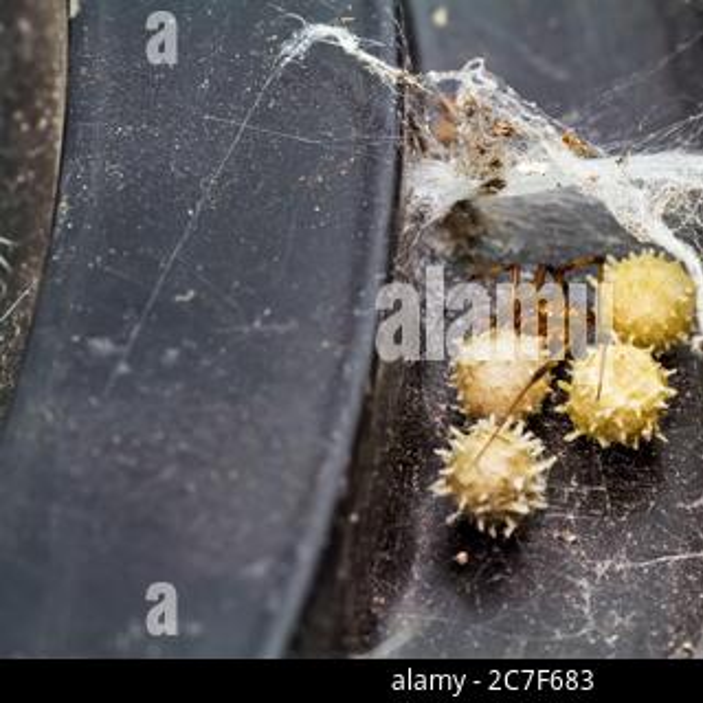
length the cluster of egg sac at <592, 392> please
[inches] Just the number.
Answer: 1.1
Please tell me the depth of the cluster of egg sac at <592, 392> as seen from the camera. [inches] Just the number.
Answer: 7.1
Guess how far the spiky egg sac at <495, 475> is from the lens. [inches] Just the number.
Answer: 6.9
